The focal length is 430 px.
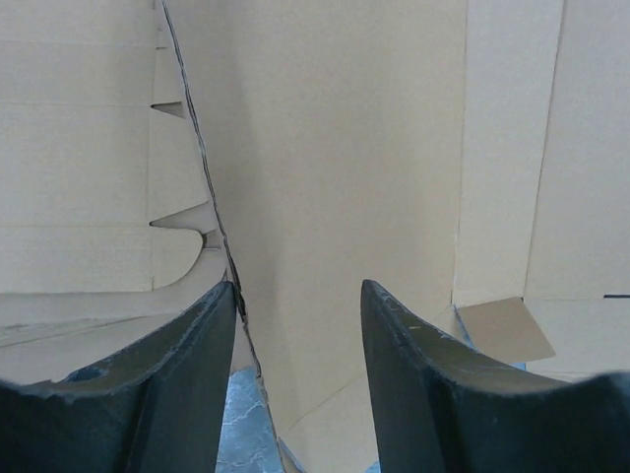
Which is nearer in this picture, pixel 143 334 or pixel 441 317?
pixel 143 334

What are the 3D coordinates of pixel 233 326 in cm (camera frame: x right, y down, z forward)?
(-2.6, 2.9, 13.5)

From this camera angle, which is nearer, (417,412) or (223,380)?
(417,412)

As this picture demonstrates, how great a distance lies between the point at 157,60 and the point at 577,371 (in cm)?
42.4

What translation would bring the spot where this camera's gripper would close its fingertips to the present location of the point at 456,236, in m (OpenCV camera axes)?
(0.113, -0.019, 0.177)

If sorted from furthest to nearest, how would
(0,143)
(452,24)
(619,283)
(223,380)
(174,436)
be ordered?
(619,283) → (0,143) → (452,24) → (223,380) → (174,436)

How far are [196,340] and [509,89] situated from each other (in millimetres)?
266

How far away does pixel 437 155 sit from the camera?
0.941ft

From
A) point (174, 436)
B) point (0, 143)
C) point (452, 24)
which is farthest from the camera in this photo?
point (0, 143)

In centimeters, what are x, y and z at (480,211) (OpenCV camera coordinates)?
(12.2, -1.8, 31.6)

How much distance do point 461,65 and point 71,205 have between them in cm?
28.6

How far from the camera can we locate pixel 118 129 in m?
0.32

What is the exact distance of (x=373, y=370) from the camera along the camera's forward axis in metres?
0.12

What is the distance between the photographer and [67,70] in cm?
31.5

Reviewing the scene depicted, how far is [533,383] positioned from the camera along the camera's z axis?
0.209ft

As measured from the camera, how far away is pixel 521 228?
324 millimetres

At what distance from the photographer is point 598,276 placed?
341mm

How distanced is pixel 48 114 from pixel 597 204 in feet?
1.35

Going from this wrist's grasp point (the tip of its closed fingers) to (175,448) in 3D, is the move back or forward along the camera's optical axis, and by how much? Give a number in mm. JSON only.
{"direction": "back", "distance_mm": 75}

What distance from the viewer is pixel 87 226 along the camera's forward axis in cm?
30.7

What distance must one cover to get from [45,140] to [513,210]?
1.147 ft

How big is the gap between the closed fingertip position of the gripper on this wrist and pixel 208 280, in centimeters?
18.4

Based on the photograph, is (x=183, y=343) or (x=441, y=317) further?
(x=441, y=317)

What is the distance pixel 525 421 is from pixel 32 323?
34.8 cm

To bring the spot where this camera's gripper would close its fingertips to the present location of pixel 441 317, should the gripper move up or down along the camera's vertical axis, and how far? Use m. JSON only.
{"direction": "down", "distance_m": 0.047}

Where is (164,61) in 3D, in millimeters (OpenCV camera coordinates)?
(-116, -135, 325)

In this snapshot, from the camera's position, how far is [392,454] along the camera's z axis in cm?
9.7
